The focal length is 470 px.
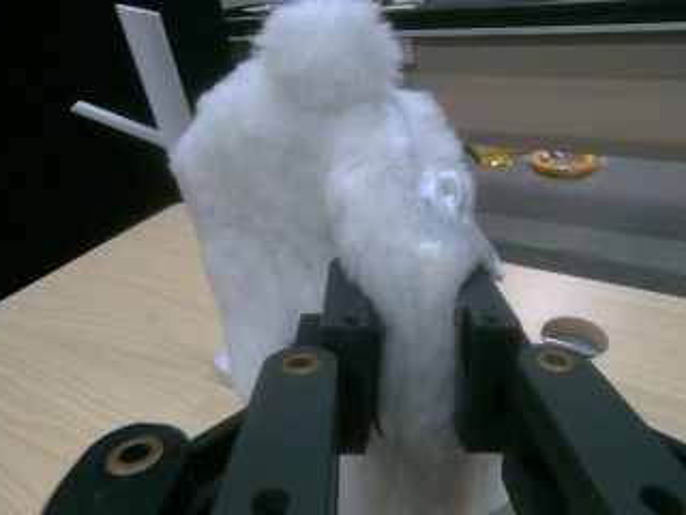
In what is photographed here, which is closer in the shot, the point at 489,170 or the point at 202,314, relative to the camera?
the point at 202,314

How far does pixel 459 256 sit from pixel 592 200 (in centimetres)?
198.6

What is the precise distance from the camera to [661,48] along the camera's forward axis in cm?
117.9

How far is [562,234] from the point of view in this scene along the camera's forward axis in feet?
5.358

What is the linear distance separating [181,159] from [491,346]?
0.093 metres

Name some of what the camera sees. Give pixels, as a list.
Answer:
- white fur [335, 215]

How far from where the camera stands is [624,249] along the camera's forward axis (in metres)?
1.515

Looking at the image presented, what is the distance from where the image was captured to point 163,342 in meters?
0.418

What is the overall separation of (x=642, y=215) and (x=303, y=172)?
193.5 cm

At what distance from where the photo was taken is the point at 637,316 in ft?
1.228

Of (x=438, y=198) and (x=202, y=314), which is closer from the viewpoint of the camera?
(x=438, y=198)

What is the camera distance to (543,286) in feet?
1.385

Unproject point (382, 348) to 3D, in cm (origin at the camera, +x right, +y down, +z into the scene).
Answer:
(0.7, 1.7, 8.7)

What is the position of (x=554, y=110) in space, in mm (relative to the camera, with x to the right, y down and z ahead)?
(642, -446, 1389)

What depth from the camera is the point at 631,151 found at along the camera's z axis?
1.350 metres

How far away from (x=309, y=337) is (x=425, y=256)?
0.084ft

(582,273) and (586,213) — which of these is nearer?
(582,273)

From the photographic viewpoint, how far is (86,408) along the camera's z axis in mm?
364
